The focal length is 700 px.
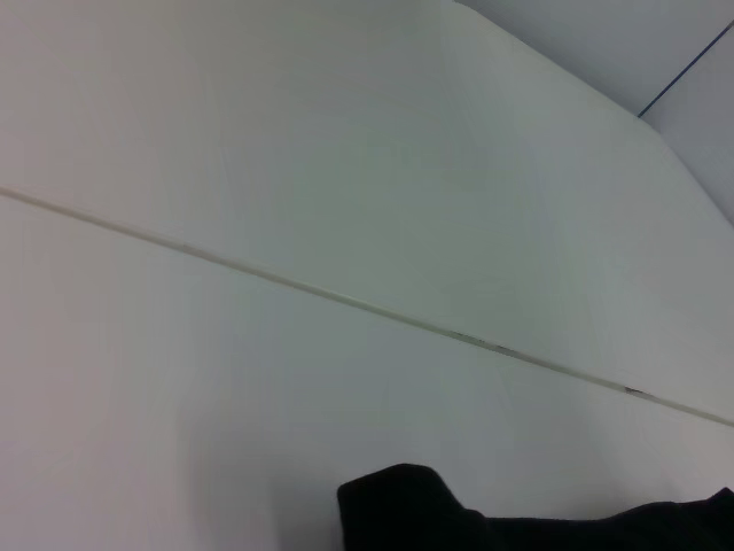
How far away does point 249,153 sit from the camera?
0.346 meters

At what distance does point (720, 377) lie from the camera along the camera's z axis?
0.529m

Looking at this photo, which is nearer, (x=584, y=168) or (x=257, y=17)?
(x=257, y=17)

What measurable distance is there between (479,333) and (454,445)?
0.085 metres

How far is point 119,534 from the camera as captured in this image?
0.187 metres

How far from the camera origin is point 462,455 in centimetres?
29.2

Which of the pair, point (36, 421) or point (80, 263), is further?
point (80, 263)

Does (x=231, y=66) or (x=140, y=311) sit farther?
(x=231, y=66)

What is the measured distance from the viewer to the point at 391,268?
354mm

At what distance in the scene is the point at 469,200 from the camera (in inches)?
18.48

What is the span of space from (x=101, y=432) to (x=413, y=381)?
0.464ft

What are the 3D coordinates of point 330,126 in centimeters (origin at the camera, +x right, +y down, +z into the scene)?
(-1.7, -9.1, 41.8)

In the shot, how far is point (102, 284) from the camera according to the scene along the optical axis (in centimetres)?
24.0

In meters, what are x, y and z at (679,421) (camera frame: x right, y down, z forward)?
(0.198, 0.088, 0.437)

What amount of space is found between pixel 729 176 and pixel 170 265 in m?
0.877

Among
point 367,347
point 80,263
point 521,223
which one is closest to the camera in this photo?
point 80,263

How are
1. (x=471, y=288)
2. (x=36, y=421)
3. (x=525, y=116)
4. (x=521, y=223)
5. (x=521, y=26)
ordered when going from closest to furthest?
1. (x=36, y=421)
2. (x=471, y=288)
3. (x=521, y=223)
4. (x=525, y=116)
5. (x=521, y=26)

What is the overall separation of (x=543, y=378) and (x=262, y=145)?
19.1 cm

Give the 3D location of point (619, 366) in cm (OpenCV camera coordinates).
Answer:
(16.2, 5.4, 43.7)

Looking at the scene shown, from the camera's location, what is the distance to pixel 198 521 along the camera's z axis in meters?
0.203

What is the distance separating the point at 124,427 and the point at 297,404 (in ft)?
0.218

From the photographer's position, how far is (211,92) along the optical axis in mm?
364

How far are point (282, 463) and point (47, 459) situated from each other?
74 millimetres
